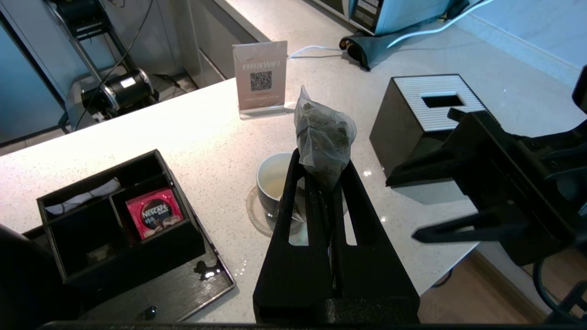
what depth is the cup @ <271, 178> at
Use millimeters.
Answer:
about 456 mm
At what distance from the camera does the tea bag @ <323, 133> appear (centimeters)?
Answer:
about 11.1 cm
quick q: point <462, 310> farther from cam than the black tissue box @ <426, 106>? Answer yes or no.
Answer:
yes
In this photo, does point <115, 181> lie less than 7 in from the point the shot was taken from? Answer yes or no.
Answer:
no
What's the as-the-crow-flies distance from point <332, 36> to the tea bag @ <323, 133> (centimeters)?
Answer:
about 83.0 cm
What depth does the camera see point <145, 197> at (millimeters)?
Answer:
about 438 mm
